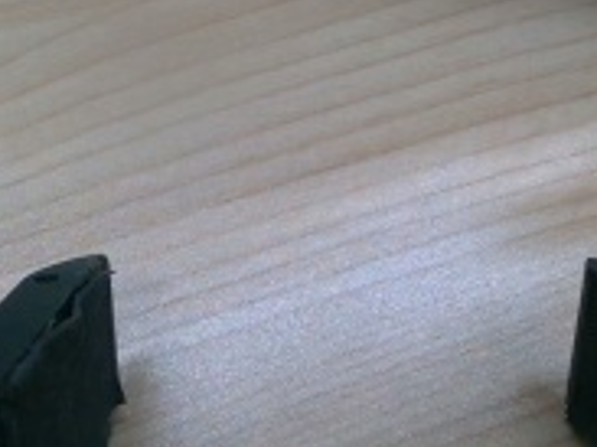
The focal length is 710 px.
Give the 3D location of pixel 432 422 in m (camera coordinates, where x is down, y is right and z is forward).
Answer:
(0.029, 0.019, 0.102)

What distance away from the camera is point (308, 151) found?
12.9cm

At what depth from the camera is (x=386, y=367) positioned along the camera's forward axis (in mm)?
107

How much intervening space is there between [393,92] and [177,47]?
44 mm

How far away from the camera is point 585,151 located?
132mm

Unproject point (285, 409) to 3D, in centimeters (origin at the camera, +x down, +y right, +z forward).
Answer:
(2.7, -0.2, 10.2)

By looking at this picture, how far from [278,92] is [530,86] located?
0.160 feet

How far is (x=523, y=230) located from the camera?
12.2 centimetres

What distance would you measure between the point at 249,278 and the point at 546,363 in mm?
48

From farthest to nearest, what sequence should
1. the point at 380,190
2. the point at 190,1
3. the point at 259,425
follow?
the point at 190,1 → the point at 380,190 → the point at 259,425

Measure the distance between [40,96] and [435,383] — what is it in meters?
0.089

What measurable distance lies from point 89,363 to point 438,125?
0.082 meters

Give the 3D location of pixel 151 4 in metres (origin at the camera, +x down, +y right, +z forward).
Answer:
(-0.045, -0.031, 0.148)

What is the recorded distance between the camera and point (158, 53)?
141 millimetres

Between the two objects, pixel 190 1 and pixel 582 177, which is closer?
pixel 582 177

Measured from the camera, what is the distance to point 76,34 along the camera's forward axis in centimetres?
14.3

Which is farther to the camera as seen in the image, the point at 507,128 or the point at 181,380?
the point at 507,128

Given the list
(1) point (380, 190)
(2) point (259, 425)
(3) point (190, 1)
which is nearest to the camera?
(2) point (259, 425)

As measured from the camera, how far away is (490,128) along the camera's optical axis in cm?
13.4

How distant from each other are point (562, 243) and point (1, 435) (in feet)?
0.309

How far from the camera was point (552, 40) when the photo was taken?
0.147 metres

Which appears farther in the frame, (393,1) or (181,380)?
(393,1)

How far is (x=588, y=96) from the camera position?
0.139 metres
